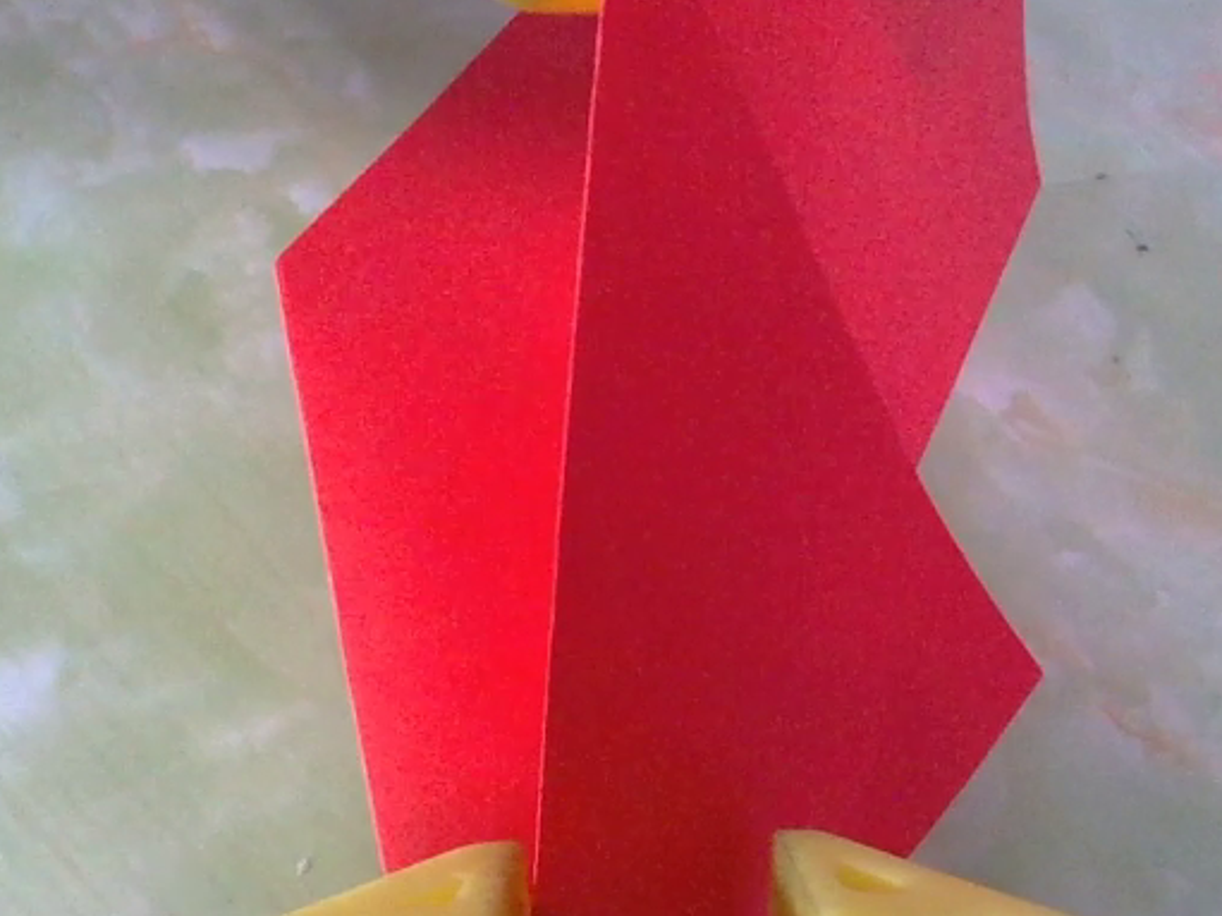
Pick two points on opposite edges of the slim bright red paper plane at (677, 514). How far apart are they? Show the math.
Real size ≈ 8.7 cm
Edge pixels: (321, 514), (936, 514)
Size in the image = 936 − 321 = 615 px
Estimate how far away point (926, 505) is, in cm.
13.8
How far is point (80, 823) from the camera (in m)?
0.106
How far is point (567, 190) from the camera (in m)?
0.144
